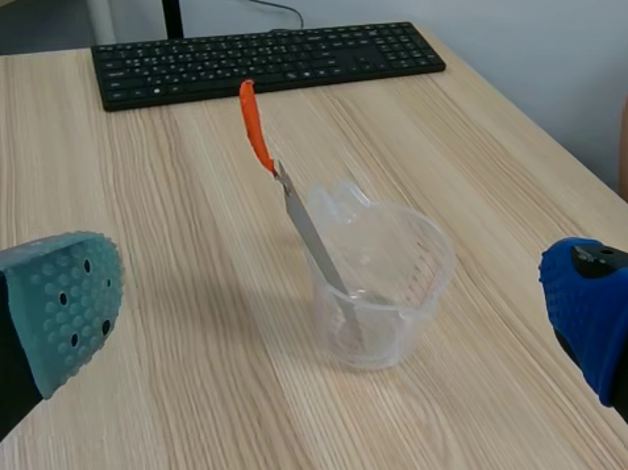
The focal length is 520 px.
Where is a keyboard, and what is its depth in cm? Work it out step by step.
Position in the image: (265, 59)
Opposite edges: (96, 79), (433, 48)
Size in pixels = √((433 − 96)² + (79 − 48)²) = 338 px
Real size ≈ 41.2 cm
Distance from the camera = focal length × real size / size in pixels = 520 × 41.2 / 338 = 63.4 cm
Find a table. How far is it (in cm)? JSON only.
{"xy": [187, 457], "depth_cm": 30.9}
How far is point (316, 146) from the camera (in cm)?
53.5
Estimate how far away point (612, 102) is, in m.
0.78
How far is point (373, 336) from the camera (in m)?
0.33
